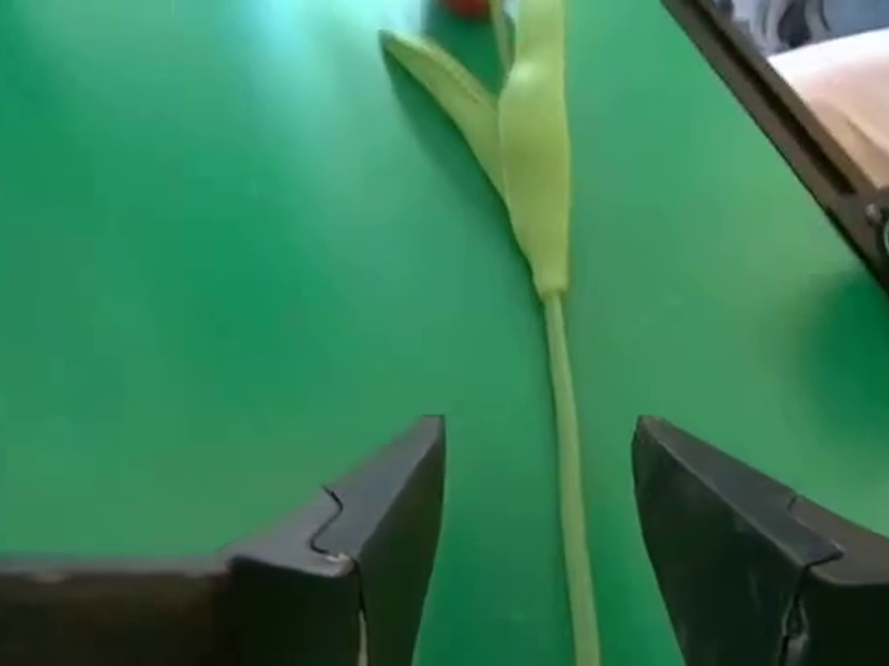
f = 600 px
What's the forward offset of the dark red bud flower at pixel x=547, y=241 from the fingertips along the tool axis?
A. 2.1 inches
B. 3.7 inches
A
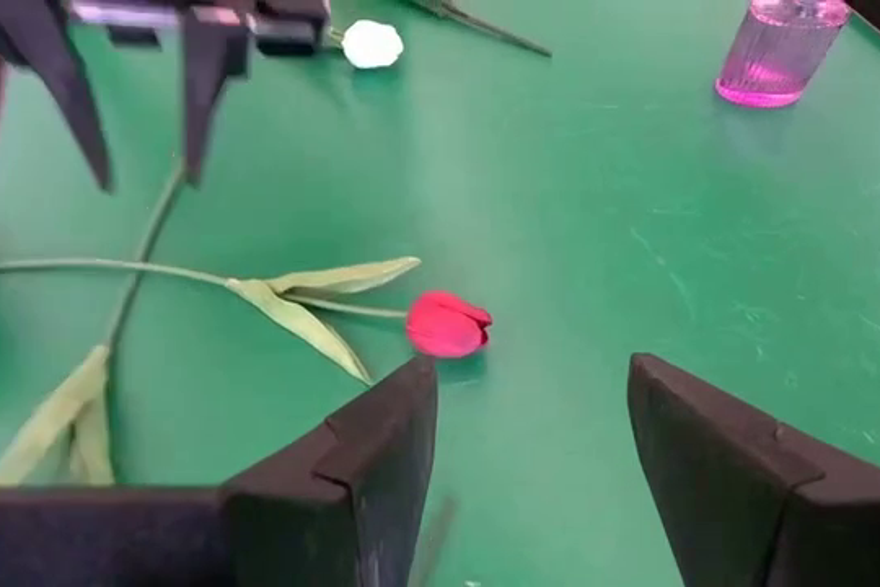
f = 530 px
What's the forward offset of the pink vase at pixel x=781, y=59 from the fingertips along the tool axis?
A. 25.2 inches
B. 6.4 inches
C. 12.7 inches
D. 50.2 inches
C
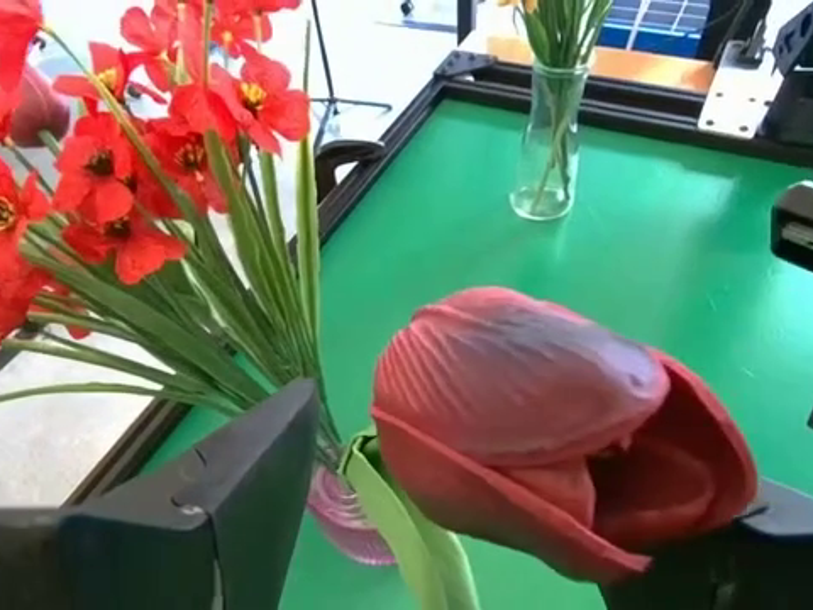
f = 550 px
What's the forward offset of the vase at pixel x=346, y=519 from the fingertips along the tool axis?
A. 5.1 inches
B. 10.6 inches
A
